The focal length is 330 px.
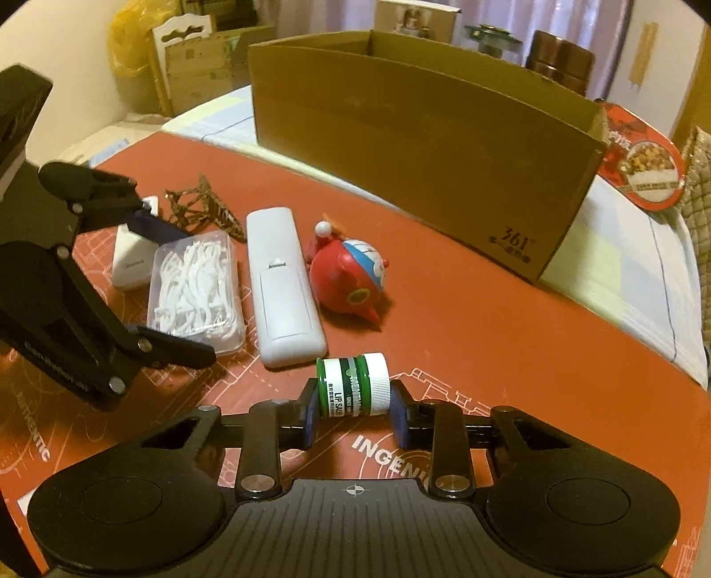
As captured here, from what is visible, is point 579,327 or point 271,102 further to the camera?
point 271,102

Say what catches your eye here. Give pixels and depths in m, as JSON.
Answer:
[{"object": "clamped lip-balm jar", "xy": [353, 384], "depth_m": 0.130}]

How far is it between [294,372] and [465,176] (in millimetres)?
177

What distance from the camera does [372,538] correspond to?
0.144ft

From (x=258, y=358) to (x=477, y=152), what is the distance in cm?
19.4

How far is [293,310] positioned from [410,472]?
0.110m

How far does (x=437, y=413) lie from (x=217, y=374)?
0.136m

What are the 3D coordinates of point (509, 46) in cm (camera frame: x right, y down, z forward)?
(24.0, -40.6, 35.6)

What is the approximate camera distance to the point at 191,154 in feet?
1.109

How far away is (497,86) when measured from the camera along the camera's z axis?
307mm

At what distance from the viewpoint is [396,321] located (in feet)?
0.690

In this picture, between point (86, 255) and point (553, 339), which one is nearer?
point (553, 339)

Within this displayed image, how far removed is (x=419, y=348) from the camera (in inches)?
7.82

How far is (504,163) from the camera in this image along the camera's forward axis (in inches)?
7.50

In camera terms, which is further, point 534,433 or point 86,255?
point 86,255

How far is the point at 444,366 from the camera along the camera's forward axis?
0.192 metres

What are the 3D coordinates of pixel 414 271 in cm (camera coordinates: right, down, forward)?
(4.3, -2.6, 23.8)

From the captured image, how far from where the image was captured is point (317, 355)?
0.600 feet
